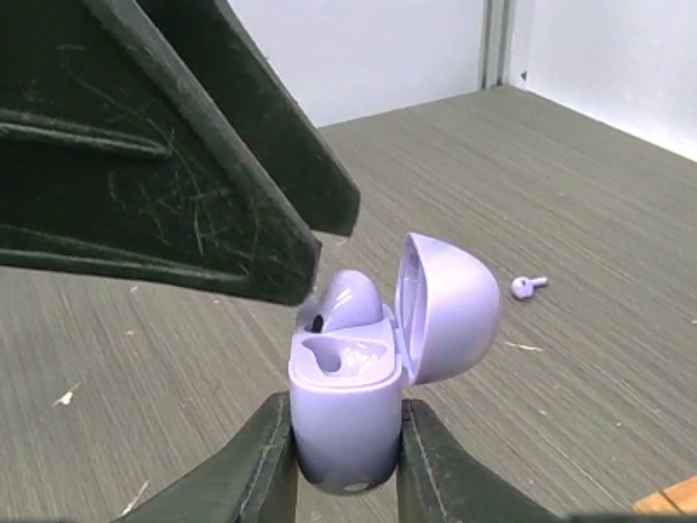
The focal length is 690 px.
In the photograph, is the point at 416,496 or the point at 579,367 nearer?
the point at 416,496

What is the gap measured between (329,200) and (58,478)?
0.878ft

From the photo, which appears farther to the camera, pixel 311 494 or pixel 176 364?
pixel 176 364

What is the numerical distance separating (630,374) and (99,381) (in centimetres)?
33.2

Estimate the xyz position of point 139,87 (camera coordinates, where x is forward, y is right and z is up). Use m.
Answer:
(0.120, -0.036, 0.030)

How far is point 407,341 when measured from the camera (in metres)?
0.125

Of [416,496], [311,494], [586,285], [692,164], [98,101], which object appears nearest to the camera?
[416,496]

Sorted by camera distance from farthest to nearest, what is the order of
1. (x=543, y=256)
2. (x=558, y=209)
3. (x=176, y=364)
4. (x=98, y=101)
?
1. (x=558, y=209)
2. (x=543, y=256)
3. (x=176, y=364)
4. (x=98, y=101)

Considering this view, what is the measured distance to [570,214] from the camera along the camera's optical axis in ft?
1.933

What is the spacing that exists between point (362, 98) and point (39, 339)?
512mm

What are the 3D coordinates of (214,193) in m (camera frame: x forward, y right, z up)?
(0.125, -0.024, 0.012)

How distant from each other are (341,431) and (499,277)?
414mm

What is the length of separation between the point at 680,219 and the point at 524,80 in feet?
1.280

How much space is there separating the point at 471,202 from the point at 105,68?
1.705ft

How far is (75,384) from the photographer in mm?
427

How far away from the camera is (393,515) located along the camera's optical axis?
331 mm

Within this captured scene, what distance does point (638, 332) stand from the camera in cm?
44.8

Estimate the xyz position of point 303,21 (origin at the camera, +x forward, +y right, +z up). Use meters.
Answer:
(0.776, -0.049, 0.261)

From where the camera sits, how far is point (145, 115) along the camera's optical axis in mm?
122

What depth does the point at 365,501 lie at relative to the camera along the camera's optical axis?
13.36 inches

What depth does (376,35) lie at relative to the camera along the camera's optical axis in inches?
32.49

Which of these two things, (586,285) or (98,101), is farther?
(586,285)

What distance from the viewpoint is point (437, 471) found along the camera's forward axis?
96 mm
